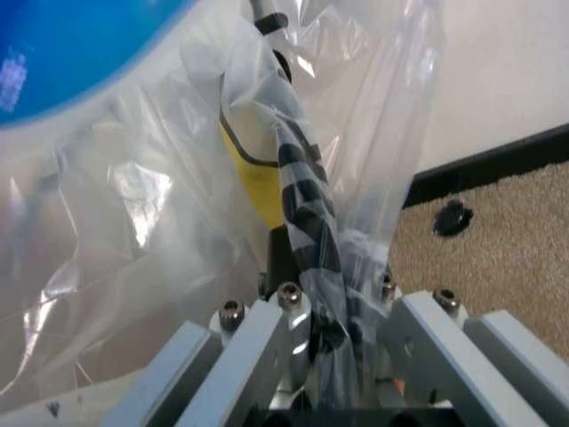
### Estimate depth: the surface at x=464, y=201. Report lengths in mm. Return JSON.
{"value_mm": 458}

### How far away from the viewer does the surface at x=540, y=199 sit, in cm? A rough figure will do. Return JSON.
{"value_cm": 40}

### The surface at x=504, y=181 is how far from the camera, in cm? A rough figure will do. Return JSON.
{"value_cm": 44}

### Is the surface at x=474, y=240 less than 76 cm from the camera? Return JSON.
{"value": true}

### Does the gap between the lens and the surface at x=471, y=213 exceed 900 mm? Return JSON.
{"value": false}

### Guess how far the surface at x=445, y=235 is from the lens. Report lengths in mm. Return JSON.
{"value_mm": 449}

